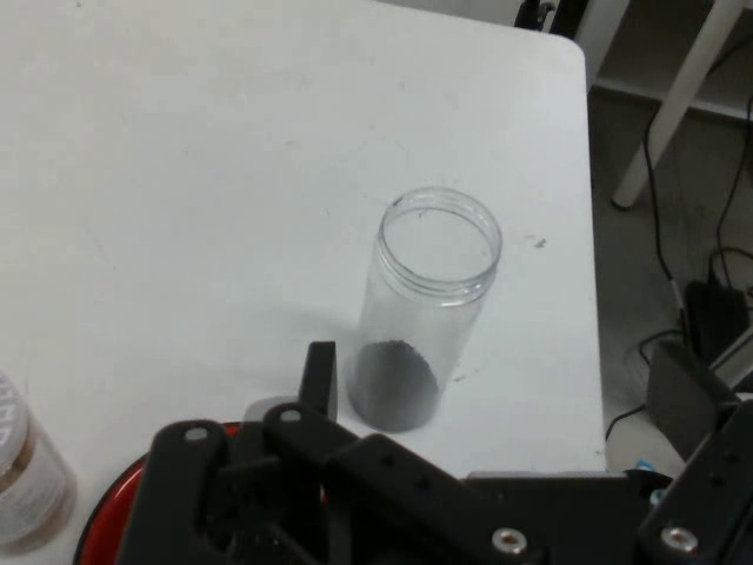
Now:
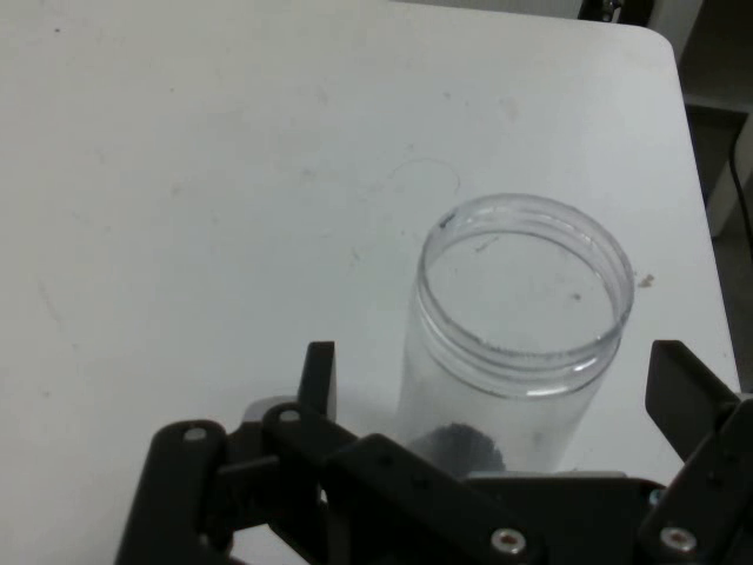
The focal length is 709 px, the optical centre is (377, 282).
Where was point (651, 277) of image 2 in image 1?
[544, 240]
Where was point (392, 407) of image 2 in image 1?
[354, 322]
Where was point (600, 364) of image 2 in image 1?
[482, 288]
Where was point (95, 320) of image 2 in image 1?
[127, 252]
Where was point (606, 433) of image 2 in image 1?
[500, 349]
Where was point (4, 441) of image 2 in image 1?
[65, 337]
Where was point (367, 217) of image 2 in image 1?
[336, 183]
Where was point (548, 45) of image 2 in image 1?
[486, 48]
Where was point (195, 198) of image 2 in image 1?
[201, 160]
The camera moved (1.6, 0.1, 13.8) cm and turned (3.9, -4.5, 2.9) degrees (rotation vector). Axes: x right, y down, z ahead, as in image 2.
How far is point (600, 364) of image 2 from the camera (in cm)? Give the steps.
Same point in image 1: (482, 288)
Lens distortion: small
With the camera's turn undone = (482, 288) rotated by (-3.9, 4.5, -2.9) degrees = (541, 330)
Disparity in x = 541 − 600 = -59 px
Pixels from centre = 541 − 377 = 164 px
Depth = (focal length × move right − pixels from centre × move ahead) ÷ disparity = (709 × 1.6 − 164 × 13.8) ÷ (-59) = (1134.4 − 2263.2) ÷ (-59) = -1128.8 ÷ (-59) = 19.1 cm
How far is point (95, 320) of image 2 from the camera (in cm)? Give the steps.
Same point in image 1: (127, 252)
Lens distortion: small
With the camera's turn undone = (127, 252) rotated by (-3.9, 4.5, -2.9) degrees = (188, 311)
Disparity in x = 188 − 95 = 93 px
Pixels from centre = 188 − 377 = -189 px
Depth = (focal length × move right − pixels from centre × move ahead) ÷ disparity = (709 × 1.6 − (-189) × 13.8) ÷ 93 = (1134.4 − (-2608.2)) ÷ 93 = 3742.6 ÷ 93 = 40.2 cm
